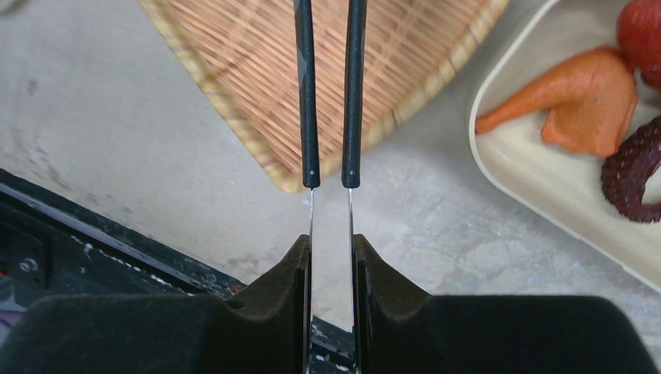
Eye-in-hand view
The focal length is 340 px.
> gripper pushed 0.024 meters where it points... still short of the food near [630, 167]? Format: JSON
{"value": true}
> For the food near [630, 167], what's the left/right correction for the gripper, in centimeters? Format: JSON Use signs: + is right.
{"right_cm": 14.4}
